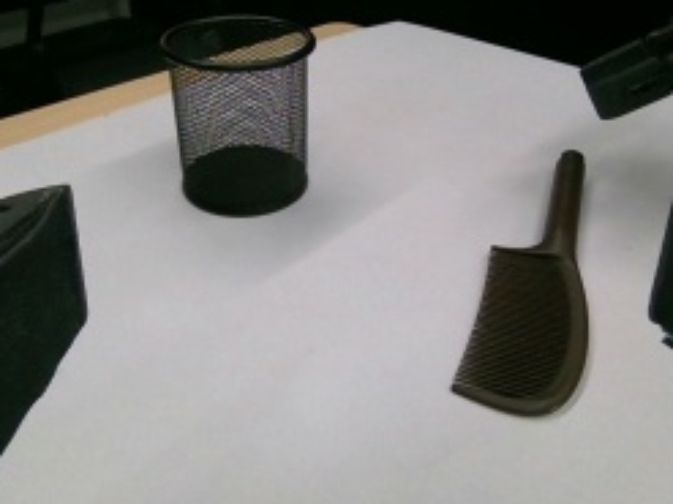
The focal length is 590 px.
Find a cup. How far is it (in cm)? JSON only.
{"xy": [238, 113], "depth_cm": 32.7}
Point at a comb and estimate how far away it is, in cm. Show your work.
Position in the image: (535, 301)
Edges: (489, 267), (583, 294)
Size in pixels = sqrt((583 - 489)^2 + (294 - 267)^2) = 98 px
Real size ≈ 4.8 cm
Depth = focal length * real size / size in pixels = 590 * 4.8 / 98 = 28.9 cm
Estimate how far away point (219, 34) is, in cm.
37.0
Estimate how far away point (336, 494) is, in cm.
21.5
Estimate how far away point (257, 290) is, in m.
0.309
